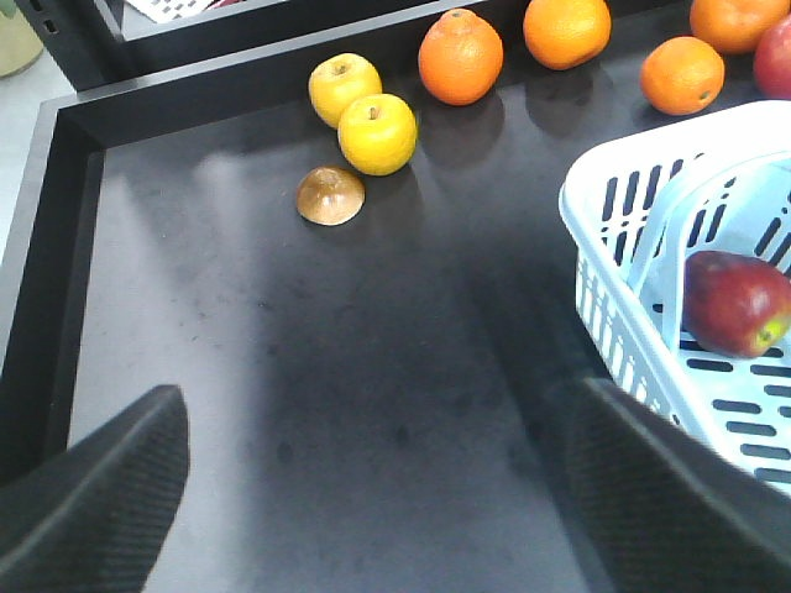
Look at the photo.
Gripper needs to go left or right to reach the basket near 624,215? The basket near 624,215? right.
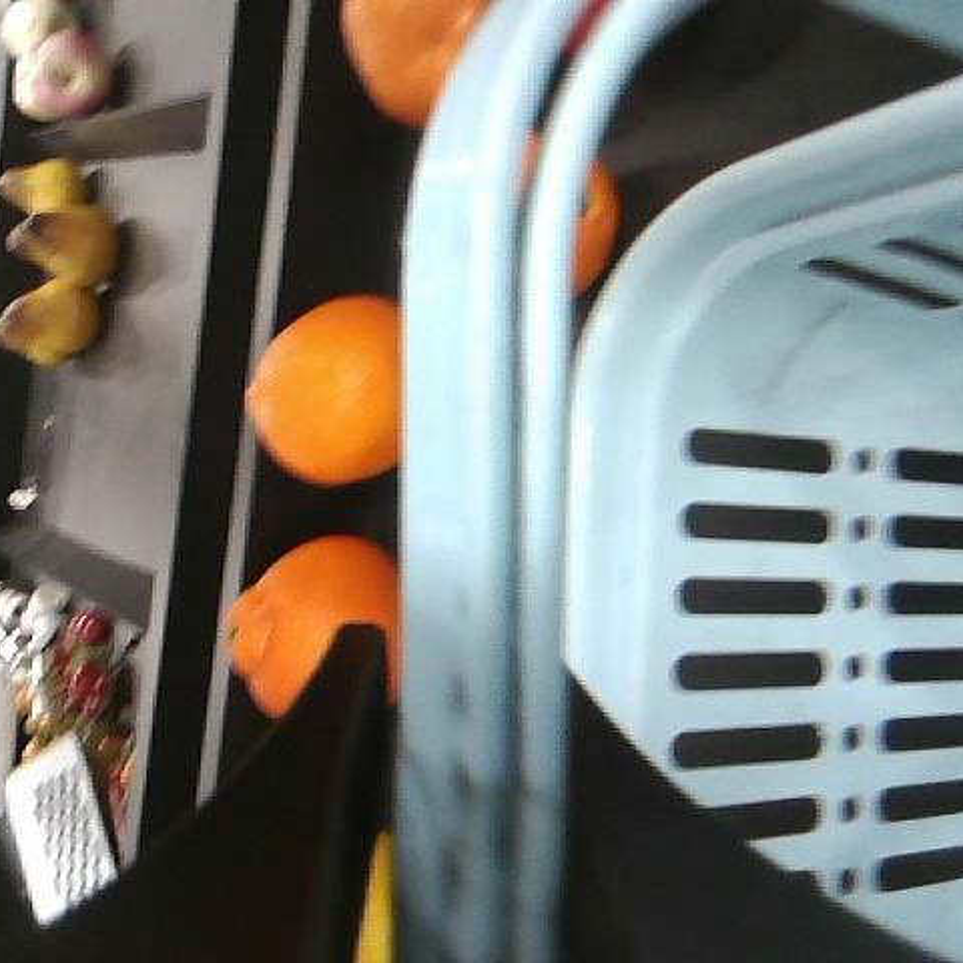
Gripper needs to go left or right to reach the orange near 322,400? The orange near 322,400? left.
